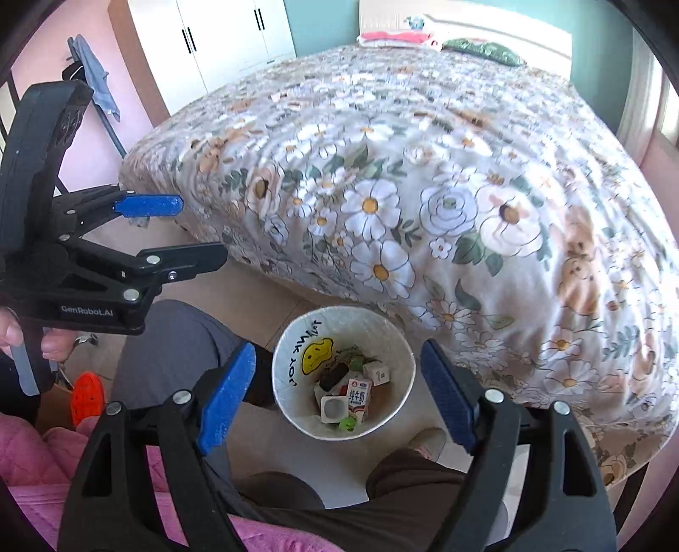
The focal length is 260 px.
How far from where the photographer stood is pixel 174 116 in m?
0.842

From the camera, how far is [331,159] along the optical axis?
1.090ft

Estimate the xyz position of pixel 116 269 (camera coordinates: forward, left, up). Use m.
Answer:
(0.087, 0.099, 0.004)

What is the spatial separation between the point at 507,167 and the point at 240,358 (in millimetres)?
355

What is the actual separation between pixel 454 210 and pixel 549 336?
0.550 feet

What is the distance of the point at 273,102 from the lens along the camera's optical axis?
1.847ft

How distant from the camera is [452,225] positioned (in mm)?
240

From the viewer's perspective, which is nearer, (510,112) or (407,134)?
(407,134)

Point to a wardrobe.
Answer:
(221,38)

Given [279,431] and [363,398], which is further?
[279,431]

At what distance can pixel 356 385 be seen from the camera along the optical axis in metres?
0.563

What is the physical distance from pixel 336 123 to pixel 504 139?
0.970 feet

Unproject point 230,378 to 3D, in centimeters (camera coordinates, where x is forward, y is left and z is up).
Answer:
(9.0, 4.1, -3.9)

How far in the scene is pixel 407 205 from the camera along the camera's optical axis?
0.267 m

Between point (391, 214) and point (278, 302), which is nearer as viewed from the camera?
point (391, 214)

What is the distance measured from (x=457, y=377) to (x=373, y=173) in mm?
269

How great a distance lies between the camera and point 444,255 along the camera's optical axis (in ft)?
0.796

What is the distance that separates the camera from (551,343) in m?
0.196
